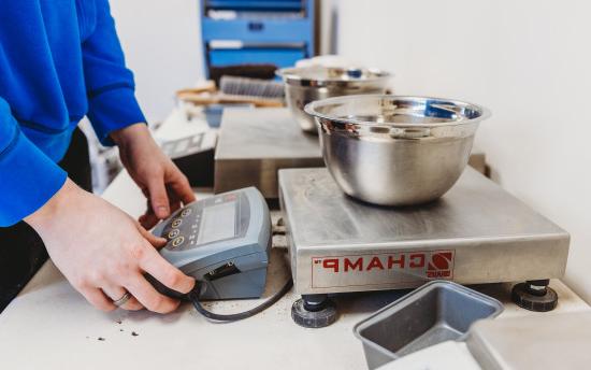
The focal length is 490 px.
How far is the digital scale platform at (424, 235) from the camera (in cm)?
65.9
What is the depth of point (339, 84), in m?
1.101
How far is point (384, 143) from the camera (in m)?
0.700
